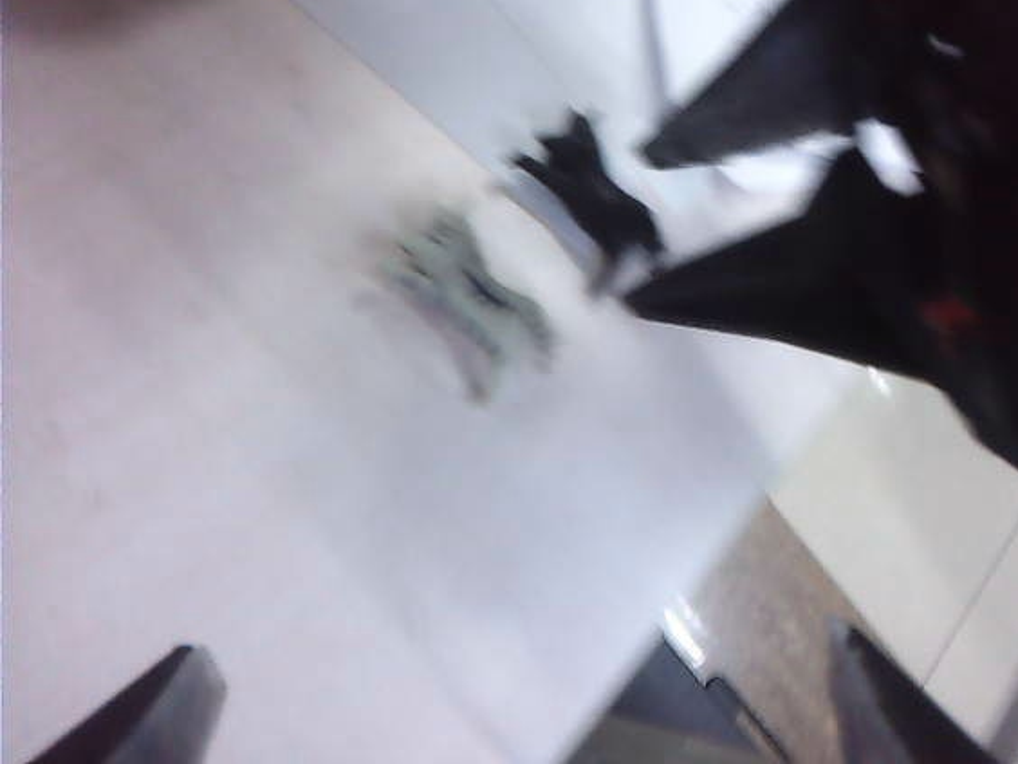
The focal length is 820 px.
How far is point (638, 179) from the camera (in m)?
0.28
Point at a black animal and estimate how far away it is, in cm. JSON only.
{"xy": [616, 221], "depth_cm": 27.4}
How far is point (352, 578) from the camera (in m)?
0.22
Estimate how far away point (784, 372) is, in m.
0.29
